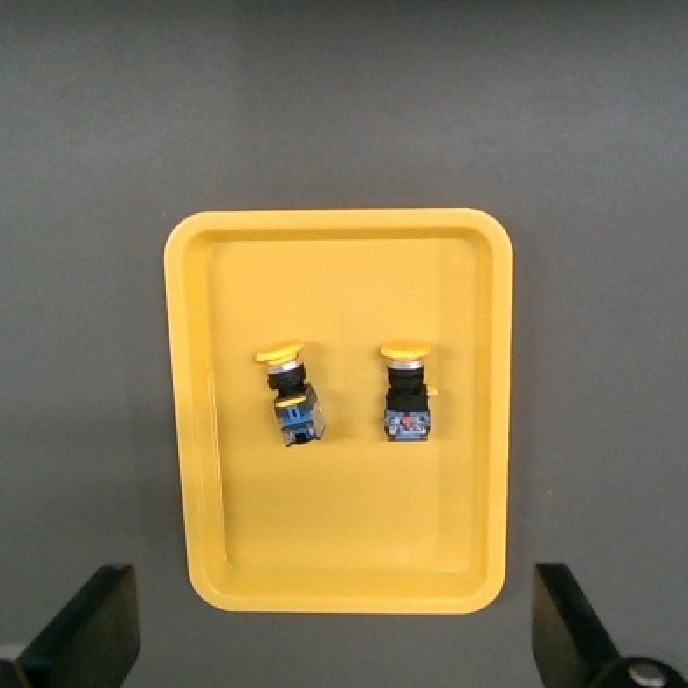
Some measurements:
camera depth of the yellow tray at [351, 521] (centimetres) ... 58
the yellow tray at [351, 521] width (centimetres) ... 26
